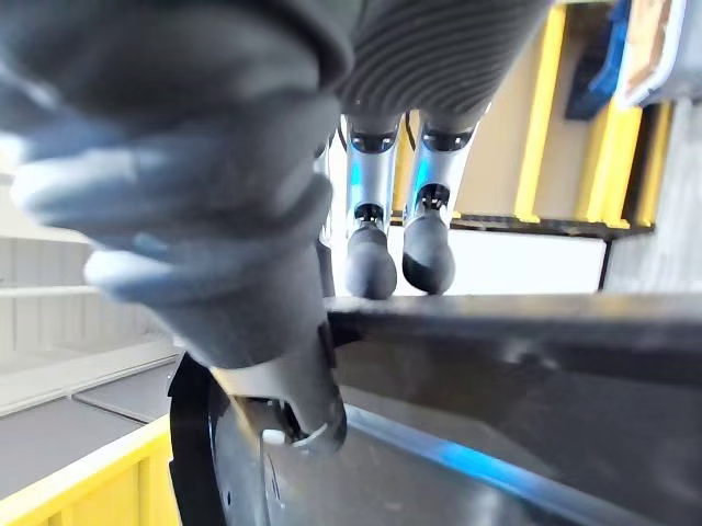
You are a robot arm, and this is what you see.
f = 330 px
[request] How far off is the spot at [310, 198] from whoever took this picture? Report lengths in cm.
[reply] Approximately 6.5cm.
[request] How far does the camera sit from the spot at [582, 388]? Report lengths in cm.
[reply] Approximately 7.5cm.
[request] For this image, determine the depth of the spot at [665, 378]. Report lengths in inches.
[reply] Approximately 2.6in.
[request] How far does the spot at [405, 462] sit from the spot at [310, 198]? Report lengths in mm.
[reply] Approximately 97mm.
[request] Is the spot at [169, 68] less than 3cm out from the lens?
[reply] No.
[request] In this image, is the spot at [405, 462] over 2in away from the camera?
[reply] Yes.
